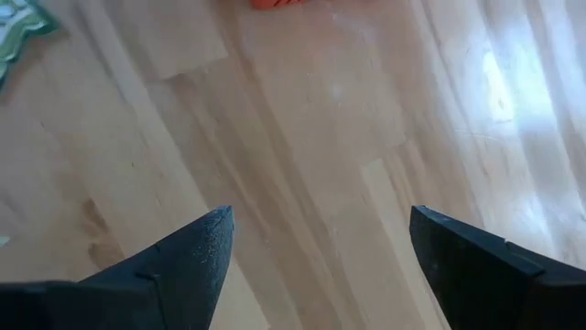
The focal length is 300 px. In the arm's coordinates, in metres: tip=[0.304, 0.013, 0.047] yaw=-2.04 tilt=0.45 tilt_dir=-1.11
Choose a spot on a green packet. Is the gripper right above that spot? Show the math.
Green packet: pixel (27, 22)
Where the gripper would land: (286, 198)
Offset right in the image ≈ -0.116 m
Offset up in the image ≈ 0.078 m
Image right, in the arm's axes = (cos(yaw), sin(yaw)) = (cos(-2.04), sin(-2.04)) = (-0.452, -0.892)
Image up, in the arm's axes = (-sin(yaw), cos(yaw)) = (0.892, -0.452)
Move = offset right × image right + offset up × image up = -0.116 × (-0.452, -0.892) + 0.078 × (0.892, -0.452) = (0.122, 0.068) m
New position = tip + move = (0.304, 0.013) + (0.122, 0.068) = (0.426, 0.081) m
Length of the move = √(0.122² + 0.068²) = 0.140 m
Lined up (within 0.02 m)? 0.140 ≥ 0.02, so no
